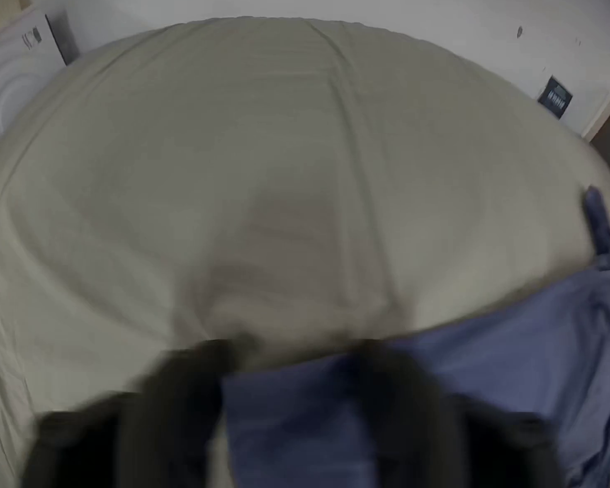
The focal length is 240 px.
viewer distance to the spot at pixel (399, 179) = 0.19 m
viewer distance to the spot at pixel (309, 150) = 0.19 m
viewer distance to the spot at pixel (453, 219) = 0.18 m
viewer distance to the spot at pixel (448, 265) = 0.16 m
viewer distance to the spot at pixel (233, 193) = 0.16 m
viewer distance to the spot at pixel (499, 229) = 0.19 m
